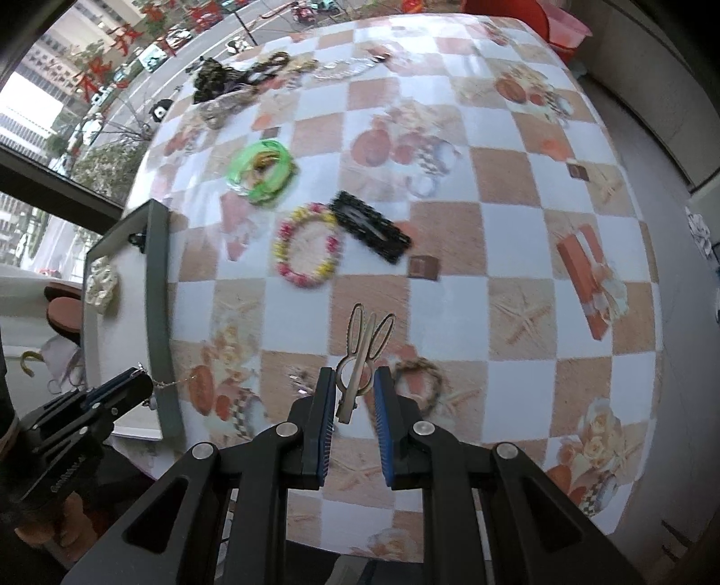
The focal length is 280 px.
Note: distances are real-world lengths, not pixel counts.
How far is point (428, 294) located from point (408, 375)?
65mm

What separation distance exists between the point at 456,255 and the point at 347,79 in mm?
280

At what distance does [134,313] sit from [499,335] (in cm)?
41.7

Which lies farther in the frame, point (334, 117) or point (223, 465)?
point (334, 117)

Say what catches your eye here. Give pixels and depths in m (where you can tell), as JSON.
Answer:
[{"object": "silver chain", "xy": [168, 382]}, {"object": "tray", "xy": [157, 315], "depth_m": 0.258}, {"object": "black clip", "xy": [371, 227], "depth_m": 0.226}, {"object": "gold rabbit-shaped hair clip", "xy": [362, 356], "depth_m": 0.129}, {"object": "beaded bracelet", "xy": [306, 252]}, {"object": "checked worktop", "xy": [517, 234], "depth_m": 0.201}]

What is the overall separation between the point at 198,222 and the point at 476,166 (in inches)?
12.27

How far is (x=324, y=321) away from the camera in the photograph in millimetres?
230

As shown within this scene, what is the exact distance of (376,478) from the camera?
19.9 centimetres

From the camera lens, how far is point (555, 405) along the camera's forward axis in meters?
0.172

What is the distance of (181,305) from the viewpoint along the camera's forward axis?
27.2cm

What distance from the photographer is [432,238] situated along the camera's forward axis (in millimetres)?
219

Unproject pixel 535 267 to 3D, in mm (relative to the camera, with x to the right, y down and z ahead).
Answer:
(153, -33, 194)

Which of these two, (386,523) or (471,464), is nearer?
(471,464)

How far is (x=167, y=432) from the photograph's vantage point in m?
0.222

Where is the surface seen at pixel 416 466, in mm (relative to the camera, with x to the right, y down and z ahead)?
(17, 43, 65)

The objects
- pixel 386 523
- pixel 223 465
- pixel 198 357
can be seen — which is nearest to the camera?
pixel 223 465

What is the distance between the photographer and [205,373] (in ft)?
0.826

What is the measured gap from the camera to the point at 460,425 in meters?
0.191
